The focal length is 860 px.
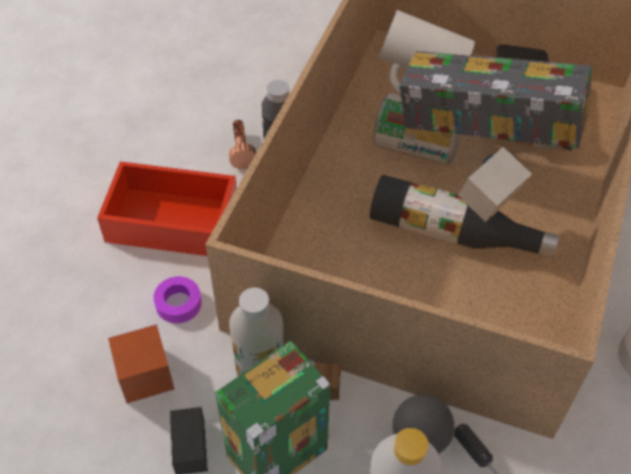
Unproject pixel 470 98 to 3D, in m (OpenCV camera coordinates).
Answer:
(0.186, -0.166, 1.043)

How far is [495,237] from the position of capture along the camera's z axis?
1062 millimetres

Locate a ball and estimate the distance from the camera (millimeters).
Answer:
(426,419), 887 millimeters

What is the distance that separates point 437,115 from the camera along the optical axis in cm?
108.2

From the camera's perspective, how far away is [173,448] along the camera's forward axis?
90.1 cm

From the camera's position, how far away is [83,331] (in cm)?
102.6

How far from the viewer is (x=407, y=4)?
1.310 meters

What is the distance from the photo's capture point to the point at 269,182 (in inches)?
40.52

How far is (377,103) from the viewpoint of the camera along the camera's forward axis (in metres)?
1.263

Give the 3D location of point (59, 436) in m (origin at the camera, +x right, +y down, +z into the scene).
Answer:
(-0.281, 0.219, 0.943)

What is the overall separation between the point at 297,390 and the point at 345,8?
55.3cm

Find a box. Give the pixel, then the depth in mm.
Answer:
[187, 440], 907 mm

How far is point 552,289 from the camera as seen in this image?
1063mm

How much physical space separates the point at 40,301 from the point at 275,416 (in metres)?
0.401
